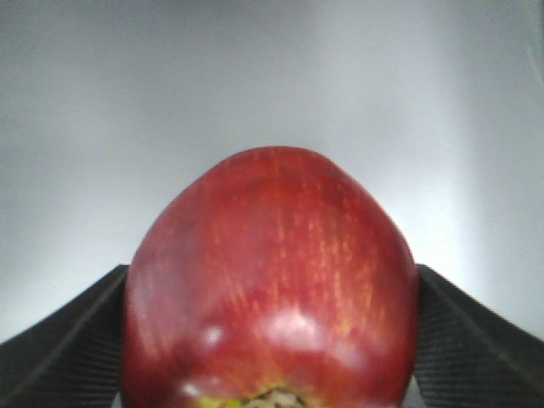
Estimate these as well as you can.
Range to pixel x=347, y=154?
23.8 cm.
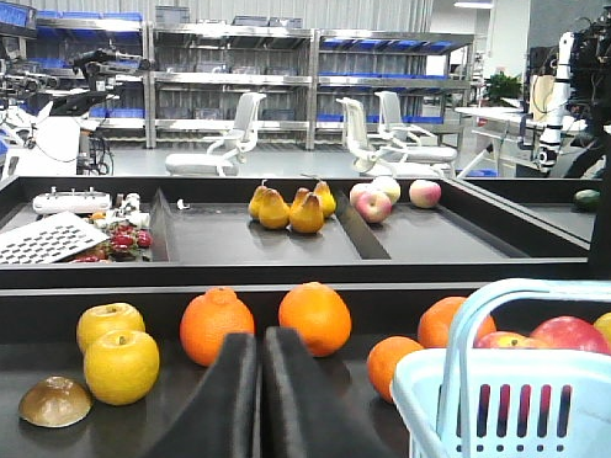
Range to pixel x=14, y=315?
76.9 cm.
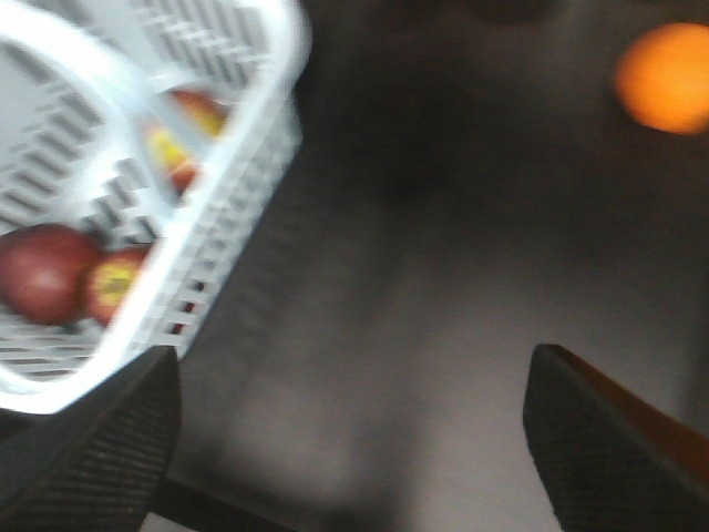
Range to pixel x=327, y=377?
41.7 cm.
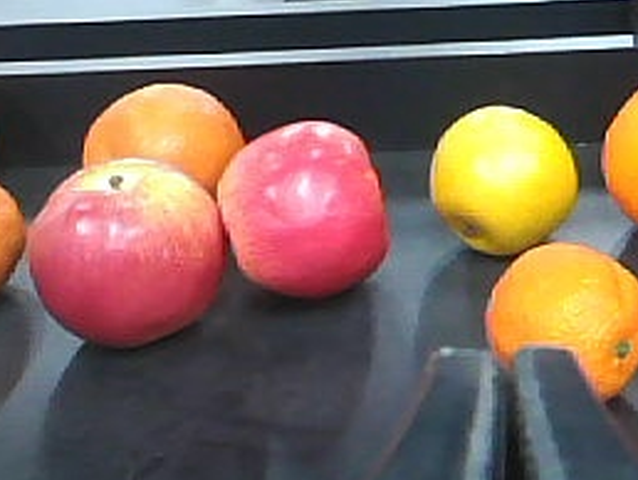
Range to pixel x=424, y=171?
80.0 cm.
